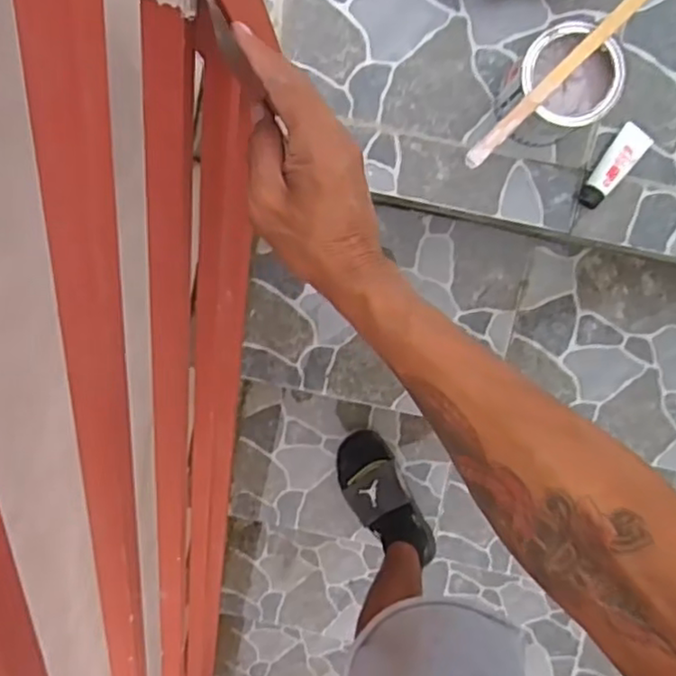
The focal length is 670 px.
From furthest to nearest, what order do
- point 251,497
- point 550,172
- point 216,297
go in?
point 251,497 > point 550,172 > point 216,297

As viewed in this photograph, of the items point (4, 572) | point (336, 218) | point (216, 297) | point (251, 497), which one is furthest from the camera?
point (251, 497)

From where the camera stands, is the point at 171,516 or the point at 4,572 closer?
the point at 4,572

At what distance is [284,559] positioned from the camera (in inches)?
55.46

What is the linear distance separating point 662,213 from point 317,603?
103.7 centimetres

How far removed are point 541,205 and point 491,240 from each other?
6.06 inches

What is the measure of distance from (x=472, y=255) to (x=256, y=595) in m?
0.878

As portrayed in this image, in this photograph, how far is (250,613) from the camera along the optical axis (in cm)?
141.0

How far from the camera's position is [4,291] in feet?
1.409

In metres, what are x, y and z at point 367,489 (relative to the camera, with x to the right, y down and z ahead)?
(0.049, 0.255, 1.137)

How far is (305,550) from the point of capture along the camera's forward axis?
55.62 inches

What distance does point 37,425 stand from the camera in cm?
50.9

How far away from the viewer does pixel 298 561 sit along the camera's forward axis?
1409 millimetres

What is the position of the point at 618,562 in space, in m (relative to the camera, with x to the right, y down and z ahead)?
(0.127, 0.101, 0.308)

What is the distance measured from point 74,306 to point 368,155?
1.727 feet

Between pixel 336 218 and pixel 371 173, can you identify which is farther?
pixel 371 173

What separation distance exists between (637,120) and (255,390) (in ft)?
2.423

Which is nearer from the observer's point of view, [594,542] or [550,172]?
[594,542]

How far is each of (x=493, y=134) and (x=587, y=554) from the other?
1.495 feet

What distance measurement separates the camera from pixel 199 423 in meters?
0.783

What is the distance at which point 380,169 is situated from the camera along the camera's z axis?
800 mm

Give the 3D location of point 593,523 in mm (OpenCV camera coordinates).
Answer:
(118, 85, 313)

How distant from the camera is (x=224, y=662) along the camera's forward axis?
62.23 inches
